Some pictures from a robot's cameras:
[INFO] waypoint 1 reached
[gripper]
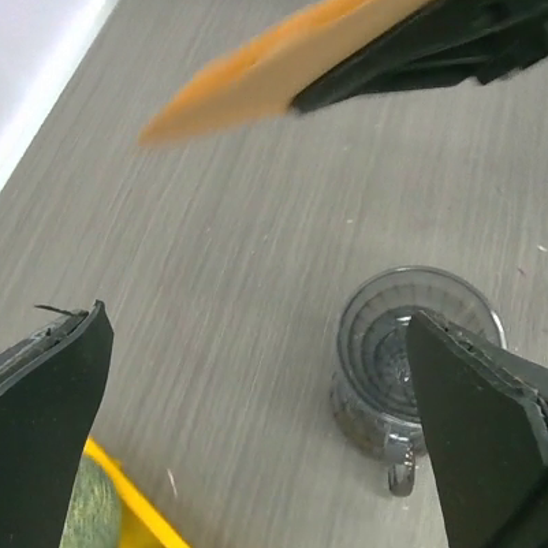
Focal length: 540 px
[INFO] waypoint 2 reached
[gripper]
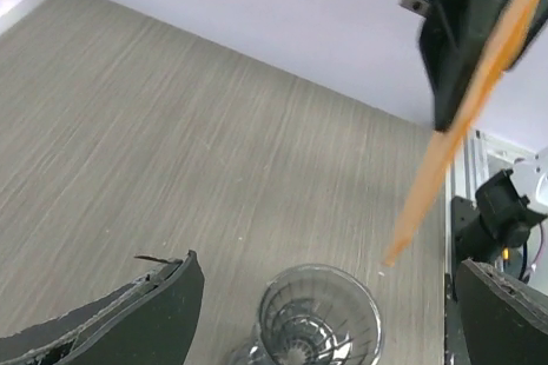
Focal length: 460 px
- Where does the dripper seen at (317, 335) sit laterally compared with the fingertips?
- left: 15 mm
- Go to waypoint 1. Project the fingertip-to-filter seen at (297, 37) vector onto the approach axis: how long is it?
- 93 mm
